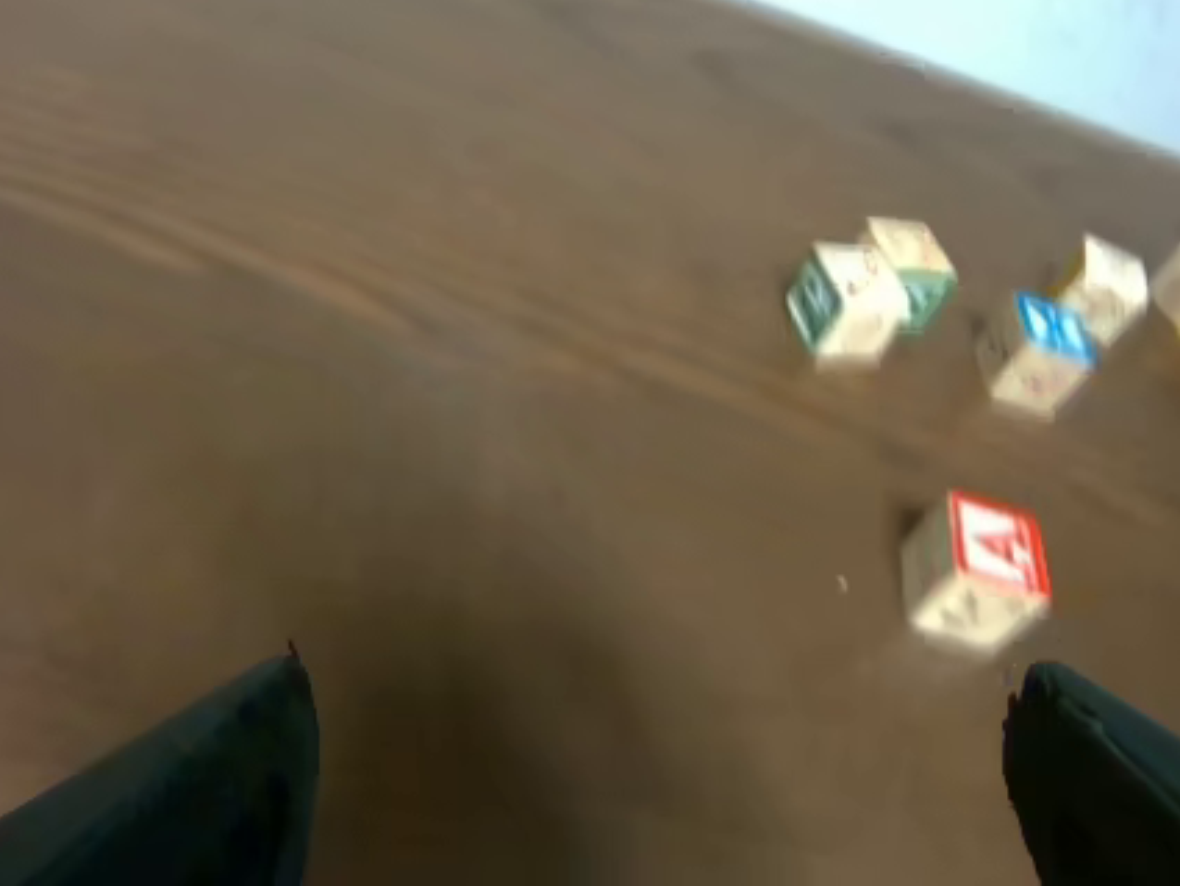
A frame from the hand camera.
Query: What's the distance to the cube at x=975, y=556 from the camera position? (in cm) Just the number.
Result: 25.1
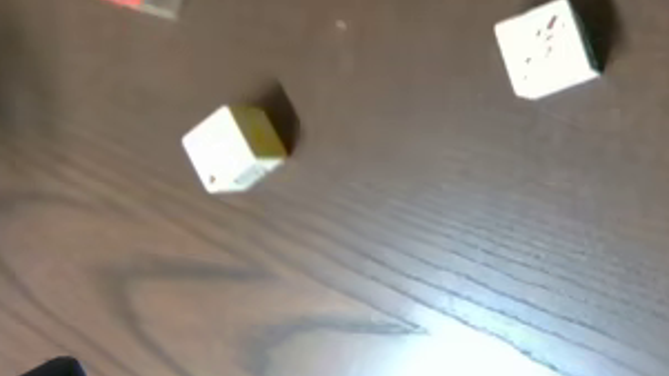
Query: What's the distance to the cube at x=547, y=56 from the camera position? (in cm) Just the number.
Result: 27.7
